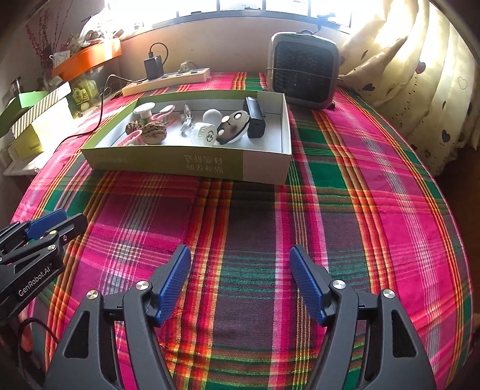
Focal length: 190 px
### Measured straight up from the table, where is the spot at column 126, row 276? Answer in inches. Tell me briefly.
It's 0.0 inches up.

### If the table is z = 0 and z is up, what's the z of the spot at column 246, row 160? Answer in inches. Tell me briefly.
Its height is 1.1 inches.

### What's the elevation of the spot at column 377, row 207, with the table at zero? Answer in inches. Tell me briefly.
Its height is 0.0 inches.

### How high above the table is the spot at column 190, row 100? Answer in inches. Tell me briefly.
It's 0.9 inches up.

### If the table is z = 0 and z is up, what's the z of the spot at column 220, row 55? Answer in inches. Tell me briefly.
Its height is 2.0 inches.

